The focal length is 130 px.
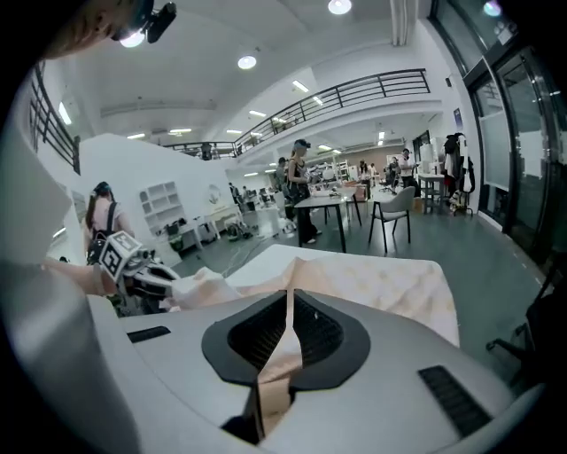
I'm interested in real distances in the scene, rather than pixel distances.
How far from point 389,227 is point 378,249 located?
70.8 centimetres

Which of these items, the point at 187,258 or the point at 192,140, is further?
the point at 192,140

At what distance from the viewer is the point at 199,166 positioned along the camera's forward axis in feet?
10.785

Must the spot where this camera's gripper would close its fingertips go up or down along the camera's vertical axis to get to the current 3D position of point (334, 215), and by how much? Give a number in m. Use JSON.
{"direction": "up", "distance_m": 0.285}

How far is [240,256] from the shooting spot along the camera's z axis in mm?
2316

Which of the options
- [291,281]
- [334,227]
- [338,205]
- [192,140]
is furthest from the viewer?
[192,140]

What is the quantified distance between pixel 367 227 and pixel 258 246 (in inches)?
81.31

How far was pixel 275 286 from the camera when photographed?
38.4 centimetres

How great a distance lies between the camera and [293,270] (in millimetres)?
400

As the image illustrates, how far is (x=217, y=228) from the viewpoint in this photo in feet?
12.007

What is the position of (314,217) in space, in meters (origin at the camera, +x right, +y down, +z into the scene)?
(0.620, -0.196, 3.325)

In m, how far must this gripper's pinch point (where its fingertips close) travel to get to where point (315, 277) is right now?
0.336

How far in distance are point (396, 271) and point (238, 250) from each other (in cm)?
264.2

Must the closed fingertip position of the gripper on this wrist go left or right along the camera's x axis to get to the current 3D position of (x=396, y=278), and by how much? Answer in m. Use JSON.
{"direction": "right", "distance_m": 0.303}

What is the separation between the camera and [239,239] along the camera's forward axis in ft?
10.193

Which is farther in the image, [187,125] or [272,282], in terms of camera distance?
[187,125]

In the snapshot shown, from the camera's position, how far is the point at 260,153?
4760 mm

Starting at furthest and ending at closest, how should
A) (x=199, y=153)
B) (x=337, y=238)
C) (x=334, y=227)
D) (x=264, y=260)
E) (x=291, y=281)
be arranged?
(x=199, y=153) > (x=334, y=227) > (x=337, y=238) > (x=264, y=260) > (x=291, y=281)

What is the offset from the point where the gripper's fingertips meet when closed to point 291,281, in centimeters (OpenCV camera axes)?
(1.1, 11.0, 26.4)

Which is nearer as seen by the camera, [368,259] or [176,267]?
[368,259]

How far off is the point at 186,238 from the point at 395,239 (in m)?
4.488

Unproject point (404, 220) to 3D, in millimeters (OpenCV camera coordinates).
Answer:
(2102, -94, 2022)

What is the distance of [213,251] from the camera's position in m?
2.756

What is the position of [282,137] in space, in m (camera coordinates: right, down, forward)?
(-0.277, -2.951, 4.024)

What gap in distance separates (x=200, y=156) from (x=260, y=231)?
4.516 m

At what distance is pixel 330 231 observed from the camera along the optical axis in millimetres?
2395

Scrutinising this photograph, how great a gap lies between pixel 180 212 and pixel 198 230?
65.5 centimetres
